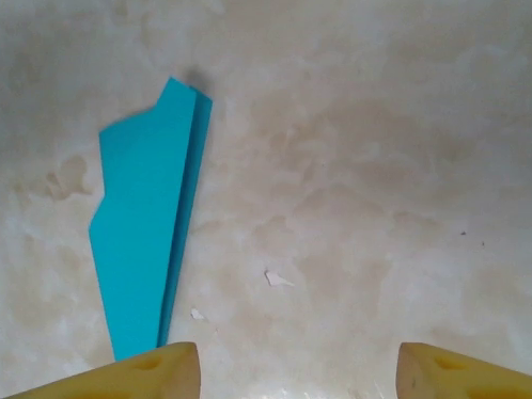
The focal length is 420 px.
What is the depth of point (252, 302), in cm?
20.9
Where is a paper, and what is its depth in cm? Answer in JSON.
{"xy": [152, 149], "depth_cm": 21.8}
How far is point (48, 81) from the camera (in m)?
0.279
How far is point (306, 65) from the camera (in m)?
0.199
